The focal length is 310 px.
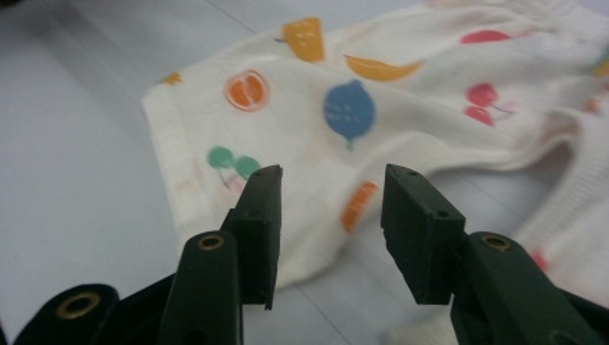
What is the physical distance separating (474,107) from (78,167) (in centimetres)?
22.6

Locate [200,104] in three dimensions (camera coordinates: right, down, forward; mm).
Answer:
(-63, -43, 192)

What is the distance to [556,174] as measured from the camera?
14.9 cm

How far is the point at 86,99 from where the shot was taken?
0.202 metres

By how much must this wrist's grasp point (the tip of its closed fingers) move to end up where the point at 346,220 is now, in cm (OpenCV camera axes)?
(1.1, 1.4, 3.3)

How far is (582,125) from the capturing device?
5.94 inches

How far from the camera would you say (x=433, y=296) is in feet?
0.247

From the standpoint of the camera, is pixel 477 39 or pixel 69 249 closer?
pixel 69 249

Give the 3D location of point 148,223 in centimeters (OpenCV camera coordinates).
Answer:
(-7.9, 2.6, 15.9)

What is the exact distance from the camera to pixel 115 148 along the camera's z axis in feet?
0.598

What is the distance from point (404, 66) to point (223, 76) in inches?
4.45

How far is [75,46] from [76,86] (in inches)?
1.67

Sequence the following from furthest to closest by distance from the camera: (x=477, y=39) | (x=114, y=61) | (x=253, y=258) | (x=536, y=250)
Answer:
(x=114, y=61)
(x=477, y=39)
(x=536, y=250)
(x=253, y=258)

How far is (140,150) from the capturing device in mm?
180

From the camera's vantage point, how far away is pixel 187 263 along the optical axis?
0.061 metres

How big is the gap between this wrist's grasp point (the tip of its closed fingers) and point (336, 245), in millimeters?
41

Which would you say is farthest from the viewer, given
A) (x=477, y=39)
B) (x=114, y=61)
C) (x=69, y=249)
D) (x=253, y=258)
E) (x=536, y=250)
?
(x=114, y=61)

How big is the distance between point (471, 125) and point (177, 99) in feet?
0.567

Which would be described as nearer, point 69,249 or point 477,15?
point 69,249

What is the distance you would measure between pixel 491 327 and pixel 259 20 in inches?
8.88

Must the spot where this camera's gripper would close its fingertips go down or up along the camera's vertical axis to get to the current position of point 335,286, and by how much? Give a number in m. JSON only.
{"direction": "down", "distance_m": 0.042}

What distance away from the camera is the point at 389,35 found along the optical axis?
20.2 centimetres

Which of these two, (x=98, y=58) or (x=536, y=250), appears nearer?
(x=536, y=250)

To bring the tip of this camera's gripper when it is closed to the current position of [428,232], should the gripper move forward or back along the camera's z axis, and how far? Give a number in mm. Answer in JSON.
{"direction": "back", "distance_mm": 40}

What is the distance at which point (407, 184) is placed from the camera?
0.087 metres

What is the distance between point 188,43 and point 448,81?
17.3 centimetres

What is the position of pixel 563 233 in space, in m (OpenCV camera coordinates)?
(0.115, 0.027, 0.136)
